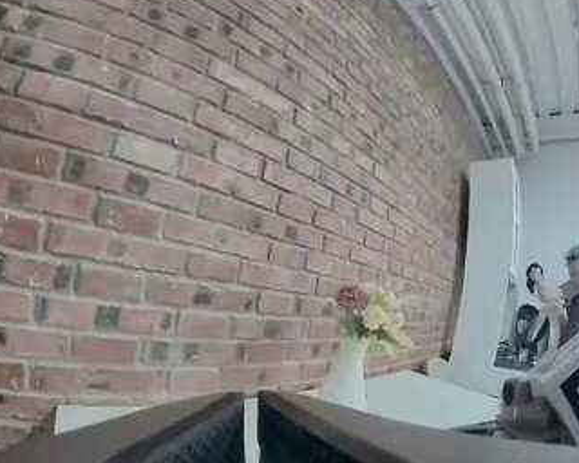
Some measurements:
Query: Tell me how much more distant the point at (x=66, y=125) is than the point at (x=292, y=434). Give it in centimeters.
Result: approx. 27.9 cm
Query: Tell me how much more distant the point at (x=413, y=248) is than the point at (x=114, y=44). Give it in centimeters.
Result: approx. 76.1 cm
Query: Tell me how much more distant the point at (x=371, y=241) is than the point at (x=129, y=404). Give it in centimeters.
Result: approx. 53.0 cm
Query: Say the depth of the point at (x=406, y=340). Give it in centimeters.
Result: approx. 48.6 cm
